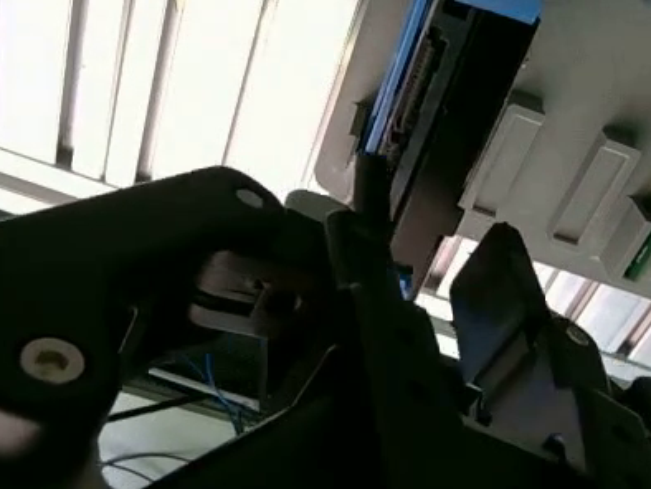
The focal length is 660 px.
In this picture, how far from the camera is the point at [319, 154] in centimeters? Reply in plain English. The camera's distance to the point at [319, 154] comes out to 31.8 cm.
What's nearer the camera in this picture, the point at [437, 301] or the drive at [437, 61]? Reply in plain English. Weighing the point at [437, 301] against the drive at [437, 61] for camera distance, the nearer is the drive at [437, 61].
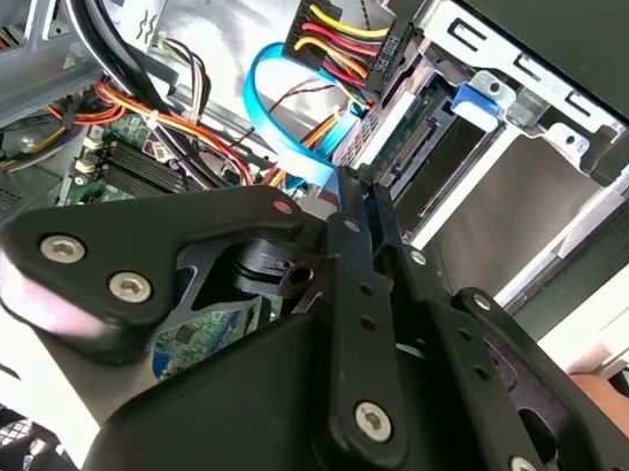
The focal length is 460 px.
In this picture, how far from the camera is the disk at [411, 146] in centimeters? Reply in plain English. The camera's distance to the disk at [411, 146] comes out to 17.6 cm.
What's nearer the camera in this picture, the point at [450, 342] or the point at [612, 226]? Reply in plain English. Weighing the point at [450, 342] against the point at [612, 226] for camera distance, the nearer is the point at [450, 342].
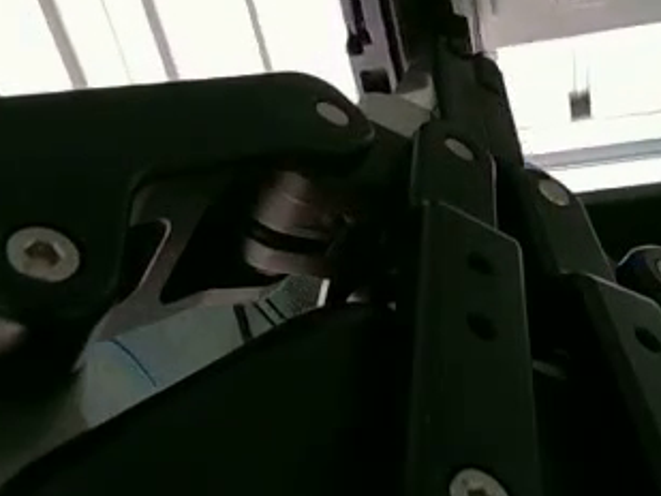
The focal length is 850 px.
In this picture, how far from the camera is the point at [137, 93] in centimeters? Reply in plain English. The camera's distance to the point at [137, 93] comes out to 9.9 cm.
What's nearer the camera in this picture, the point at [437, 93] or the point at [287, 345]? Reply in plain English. Weighing the point at [437, 93] against the point at [287, 345] for camera distance, the nearer is the point at [287, 345].
